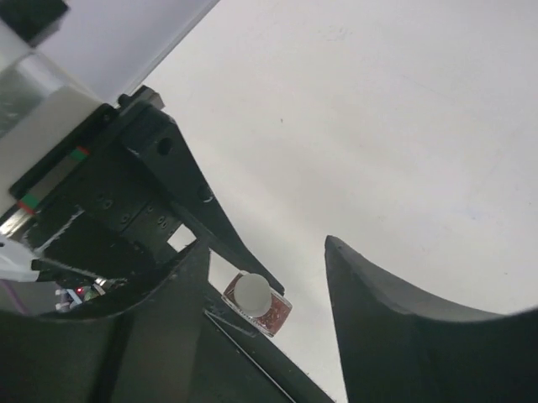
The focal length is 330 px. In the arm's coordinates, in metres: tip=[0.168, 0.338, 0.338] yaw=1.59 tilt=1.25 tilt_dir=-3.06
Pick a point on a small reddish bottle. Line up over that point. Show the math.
Small reddish bottle: pixel (249, 294)
Where the gripper would land: (318, 299)
Error right in the image: about -0.014 m
Error up in the image: about -0.020 m
Image right, in the arm's axes = (cos(yaw), sin(yaw)) = (cos(1.59), sin(1.59)) = (-0.019, 1.000)
Image up, in the arm's axes = (-sin(yaw), cos(yaw)) = (-1.000, -0.019)
Move = error right * image right + error up * image up = -0.014 * (-0.019, 1.000) + (-0.020) * (-1.000, -0.019) = (0.020, -0.014) m
Target = tip + move = (0.168, 0.338) + (0.020, -0.014) = (0.188, 0.324) m
Distance to move = sqrt(0.020^2 + (-0.014)^2) = 0.024 m
Lined up to begin with (within 0.02 m)? 0.024 >= 0.02, so no
